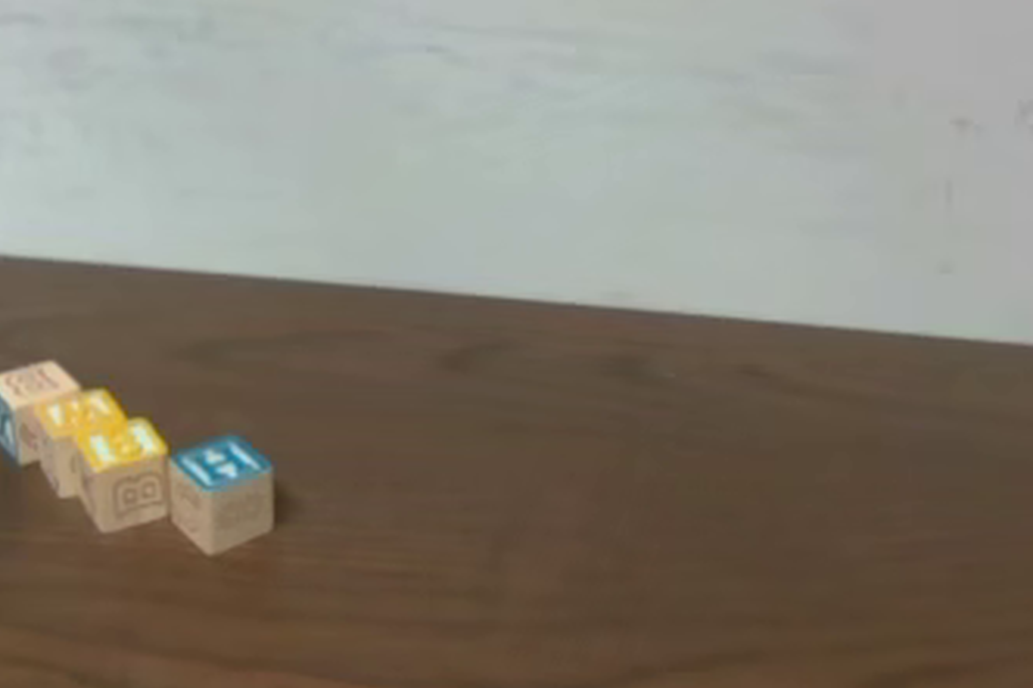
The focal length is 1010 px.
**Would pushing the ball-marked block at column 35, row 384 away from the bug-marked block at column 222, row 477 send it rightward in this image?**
No

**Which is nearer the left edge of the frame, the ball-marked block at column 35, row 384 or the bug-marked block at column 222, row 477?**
The ball-marked block

